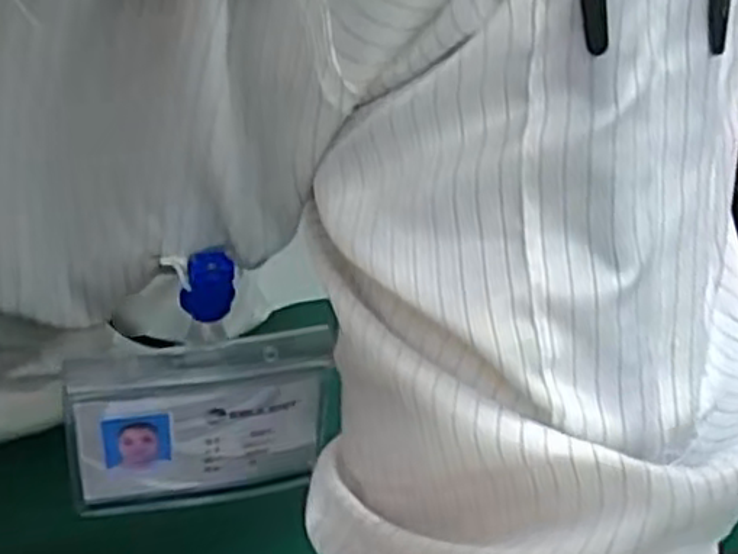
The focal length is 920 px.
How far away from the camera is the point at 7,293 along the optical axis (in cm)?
31.1

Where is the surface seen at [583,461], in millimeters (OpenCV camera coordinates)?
(49, 42, 212)

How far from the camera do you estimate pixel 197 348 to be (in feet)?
1.064

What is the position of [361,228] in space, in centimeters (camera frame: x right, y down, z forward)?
(-0.2, -1.2, 23.2)

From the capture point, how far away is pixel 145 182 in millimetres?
268

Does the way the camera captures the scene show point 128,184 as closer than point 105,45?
No

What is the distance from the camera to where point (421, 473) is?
24.0 cm

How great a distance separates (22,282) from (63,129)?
3.06 inches

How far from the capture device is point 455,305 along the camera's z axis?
21.7cm

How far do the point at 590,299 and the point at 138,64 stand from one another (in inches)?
4.99

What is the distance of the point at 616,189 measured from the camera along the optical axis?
0.207m

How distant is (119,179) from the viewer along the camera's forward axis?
26.7cm

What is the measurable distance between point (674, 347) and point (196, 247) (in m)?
0.149

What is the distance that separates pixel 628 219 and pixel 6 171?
0.171 m

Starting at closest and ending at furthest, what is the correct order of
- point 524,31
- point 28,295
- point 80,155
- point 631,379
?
1. point 524,31
2. point 631,379
3. point 80,155
4. point 28,295

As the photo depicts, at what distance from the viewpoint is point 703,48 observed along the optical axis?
0.207m

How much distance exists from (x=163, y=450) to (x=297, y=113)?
16.6cm

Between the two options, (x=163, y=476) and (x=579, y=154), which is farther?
(x=163, y=476)

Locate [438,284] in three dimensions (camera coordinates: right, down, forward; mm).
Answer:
(17, 2, 219)

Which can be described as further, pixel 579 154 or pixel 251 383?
pixel 251 383

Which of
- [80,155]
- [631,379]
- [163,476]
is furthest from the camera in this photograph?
[163,476]

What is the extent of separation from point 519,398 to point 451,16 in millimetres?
91

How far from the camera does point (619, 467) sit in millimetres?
211
